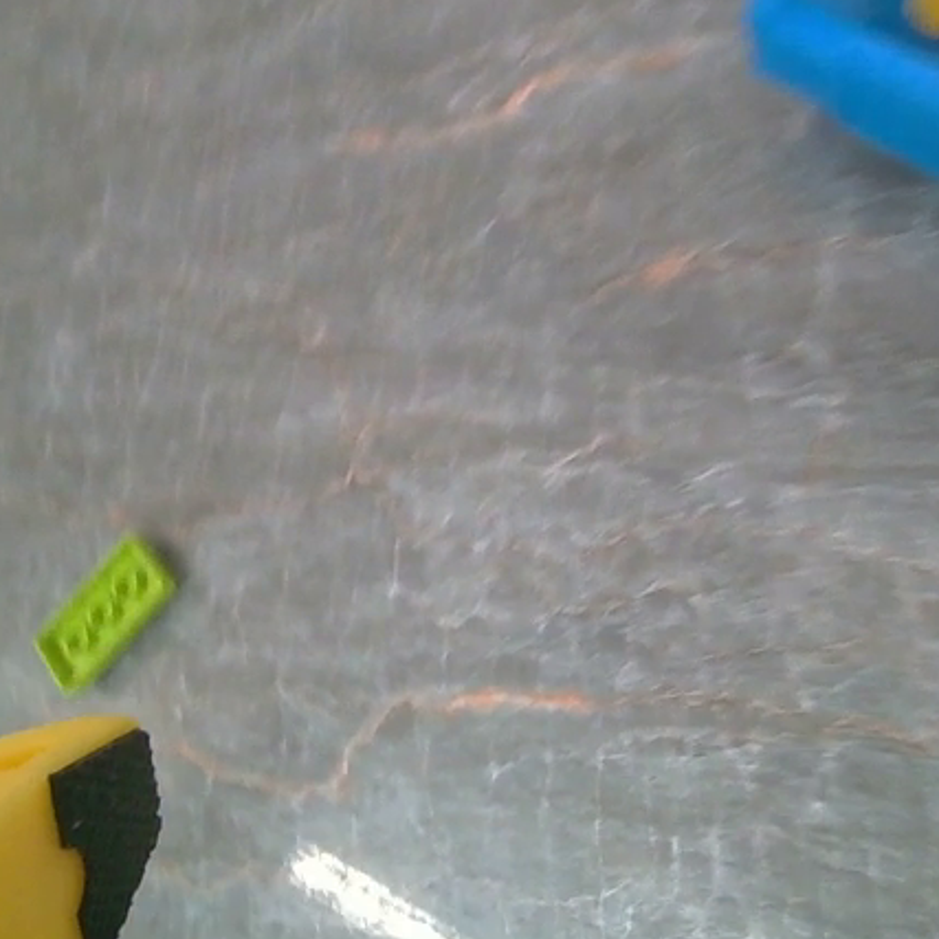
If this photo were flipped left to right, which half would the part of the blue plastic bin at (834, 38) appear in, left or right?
left
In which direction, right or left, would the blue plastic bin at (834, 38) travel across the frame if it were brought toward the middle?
left
